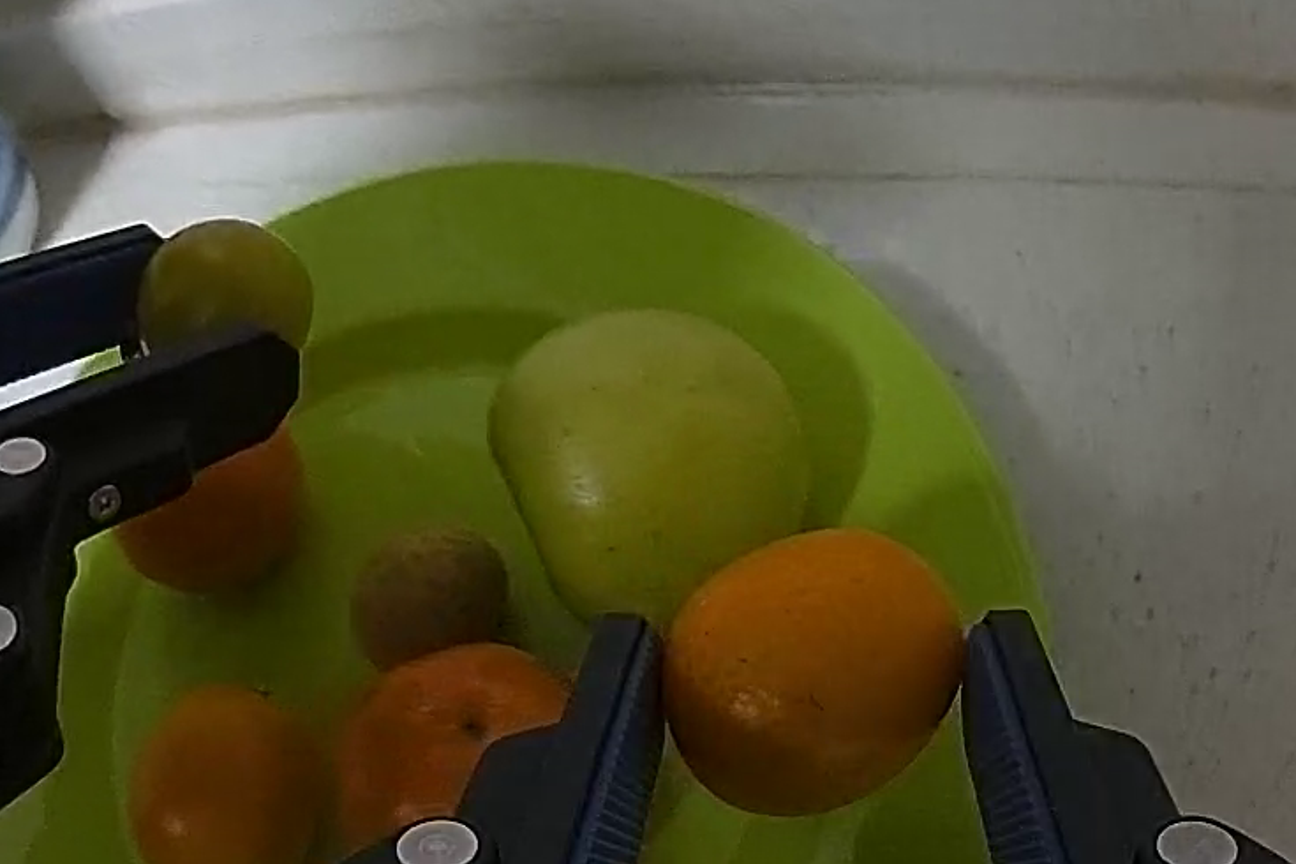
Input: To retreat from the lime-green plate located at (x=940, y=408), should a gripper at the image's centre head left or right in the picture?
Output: left
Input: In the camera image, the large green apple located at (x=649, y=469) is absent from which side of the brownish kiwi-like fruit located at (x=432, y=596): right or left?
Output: left
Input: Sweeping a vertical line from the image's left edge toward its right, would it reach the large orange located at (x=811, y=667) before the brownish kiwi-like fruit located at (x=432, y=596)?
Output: no
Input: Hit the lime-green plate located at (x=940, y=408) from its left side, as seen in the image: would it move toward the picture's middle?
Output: no
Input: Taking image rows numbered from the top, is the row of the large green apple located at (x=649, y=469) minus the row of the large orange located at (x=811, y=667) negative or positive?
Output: negative
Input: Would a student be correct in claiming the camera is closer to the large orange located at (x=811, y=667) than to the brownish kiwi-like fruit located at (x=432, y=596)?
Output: yes
